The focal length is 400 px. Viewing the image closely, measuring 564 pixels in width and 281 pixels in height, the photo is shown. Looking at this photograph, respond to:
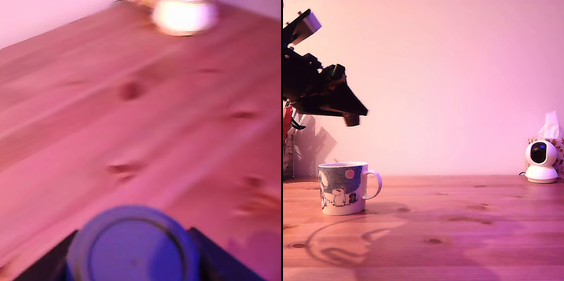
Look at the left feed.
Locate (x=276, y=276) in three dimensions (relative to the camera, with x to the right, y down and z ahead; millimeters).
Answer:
(101, 102, 305)

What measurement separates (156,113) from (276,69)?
0.605 feet

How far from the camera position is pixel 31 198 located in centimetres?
36.1

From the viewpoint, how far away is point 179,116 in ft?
1.51

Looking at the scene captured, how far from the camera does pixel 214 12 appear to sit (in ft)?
2.23

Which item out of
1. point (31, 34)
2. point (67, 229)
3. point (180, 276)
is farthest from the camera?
point (31, 34)

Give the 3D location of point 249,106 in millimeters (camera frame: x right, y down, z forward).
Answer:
(125, -39, 473)

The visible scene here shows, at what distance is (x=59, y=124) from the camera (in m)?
0.45

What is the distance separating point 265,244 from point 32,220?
195 mm

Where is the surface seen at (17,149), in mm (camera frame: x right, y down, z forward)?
(-129, 10, 413)

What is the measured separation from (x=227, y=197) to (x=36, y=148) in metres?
0.20

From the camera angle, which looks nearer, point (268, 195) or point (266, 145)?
point (268, 195)

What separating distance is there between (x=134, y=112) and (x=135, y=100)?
0.02m

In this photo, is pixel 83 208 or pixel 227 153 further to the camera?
pixel 227 153

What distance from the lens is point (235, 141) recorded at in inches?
16.70

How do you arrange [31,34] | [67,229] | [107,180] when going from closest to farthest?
1. [67,229]
2. [107,180]
3. [31,34]

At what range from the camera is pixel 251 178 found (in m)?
0.38

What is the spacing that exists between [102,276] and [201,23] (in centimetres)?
56.7

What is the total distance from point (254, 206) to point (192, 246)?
0.27 meters

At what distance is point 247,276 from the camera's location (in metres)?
0.09

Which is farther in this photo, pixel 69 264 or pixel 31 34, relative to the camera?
pixel 31 34

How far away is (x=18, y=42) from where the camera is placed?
0.61m

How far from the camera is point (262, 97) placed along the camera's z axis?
48.7 cm
